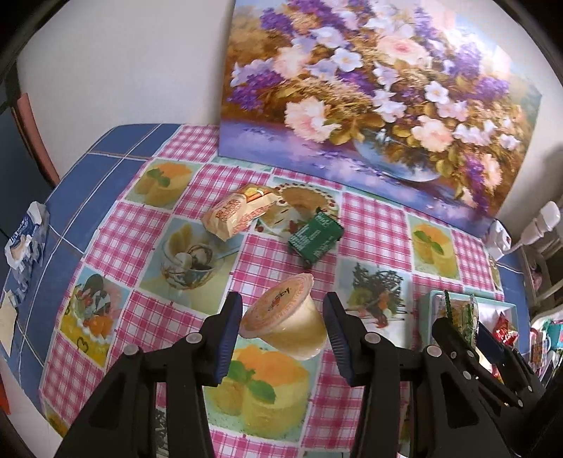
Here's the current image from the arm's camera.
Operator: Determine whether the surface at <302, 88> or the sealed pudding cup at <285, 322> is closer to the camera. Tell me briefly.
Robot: The sealed pudding cup at <285, 322> sits closer.
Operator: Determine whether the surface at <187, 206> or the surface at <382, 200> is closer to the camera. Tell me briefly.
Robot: The surface at <187, 206> sits closer.
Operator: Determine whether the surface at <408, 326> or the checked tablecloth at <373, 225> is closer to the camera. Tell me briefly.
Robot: The surface at <408, 326> sits closer.
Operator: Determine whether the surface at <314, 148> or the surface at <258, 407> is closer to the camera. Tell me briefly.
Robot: The surface at <258, 407> sits closer.
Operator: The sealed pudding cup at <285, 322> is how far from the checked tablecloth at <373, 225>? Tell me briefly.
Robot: approx 27.3 centimeters
